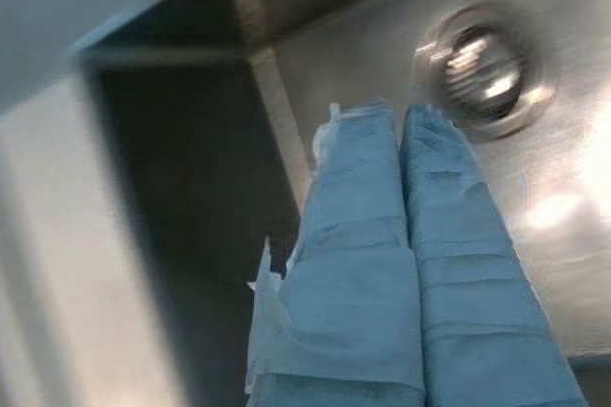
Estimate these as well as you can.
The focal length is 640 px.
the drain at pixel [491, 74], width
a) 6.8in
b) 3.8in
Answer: b)
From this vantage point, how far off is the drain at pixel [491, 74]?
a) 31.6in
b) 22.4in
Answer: b)
